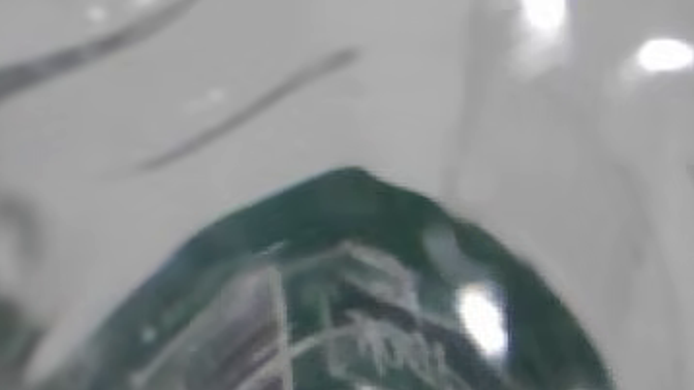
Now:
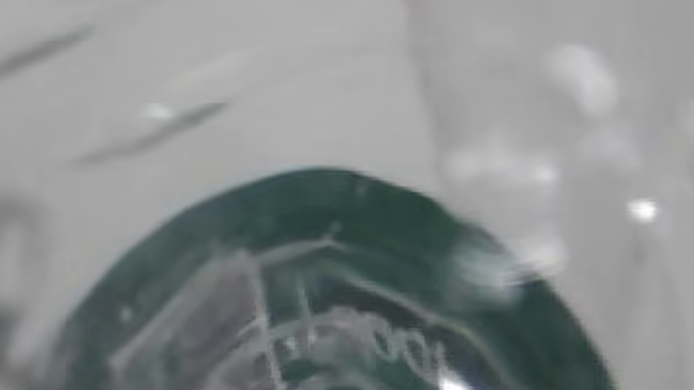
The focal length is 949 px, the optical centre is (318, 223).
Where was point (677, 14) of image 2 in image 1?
out of view
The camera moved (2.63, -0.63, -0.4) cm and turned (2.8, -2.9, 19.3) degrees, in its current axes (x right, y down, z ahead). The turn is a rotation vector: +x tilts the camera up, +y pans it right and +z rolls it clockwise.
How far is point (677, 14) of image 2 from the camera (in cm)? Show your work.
In image 1: out of view, so can't triangulate
Depth by eye ≈ 35.8 cm
